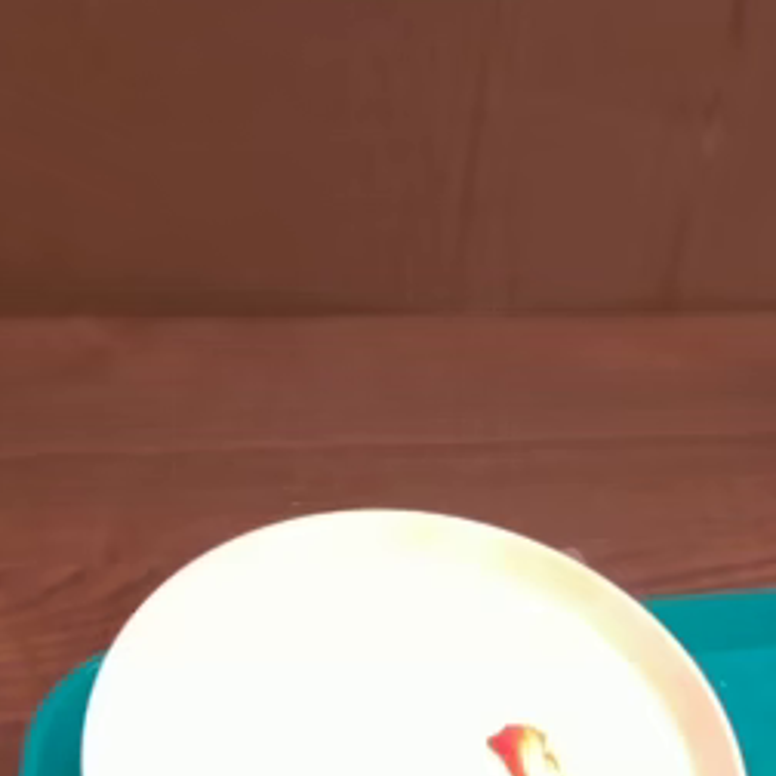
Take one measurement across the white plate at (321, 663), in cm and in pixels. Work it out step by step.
Actual size ≈ 18.2 cm
Edge pixels: (84, 746), (734, 746)
Apparent size = 734 - 84 = 650 px
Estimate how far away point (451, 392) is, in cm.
53.0
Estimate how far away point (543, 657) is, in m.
0.325
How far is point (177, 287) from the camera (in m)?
0.600
